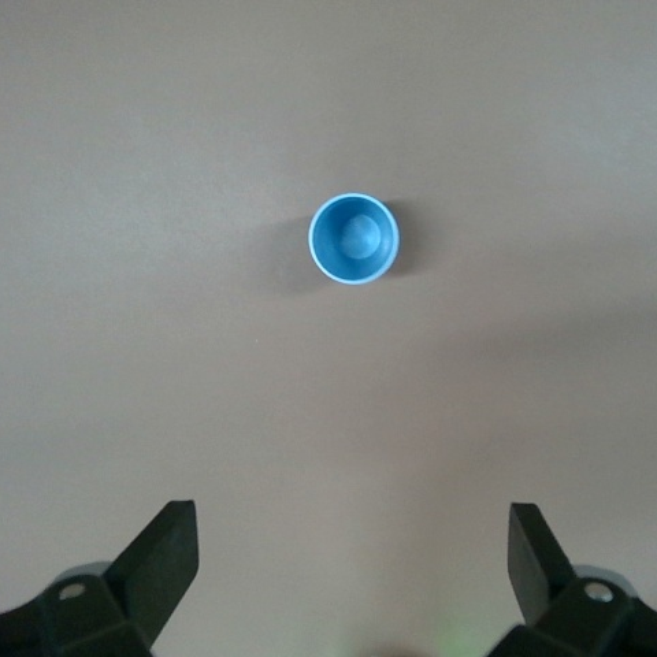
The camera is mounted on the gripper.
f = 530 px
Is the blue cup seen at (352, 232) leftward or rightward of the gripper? left
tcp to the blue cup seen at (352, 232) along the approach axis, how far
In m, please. 0.404 m
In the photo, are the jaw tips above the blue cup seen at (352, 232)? no
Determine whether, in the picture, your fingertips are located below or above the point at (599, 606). above
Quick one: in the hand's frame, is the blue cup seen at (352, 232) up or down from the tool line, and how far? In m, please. up by 0.134 m
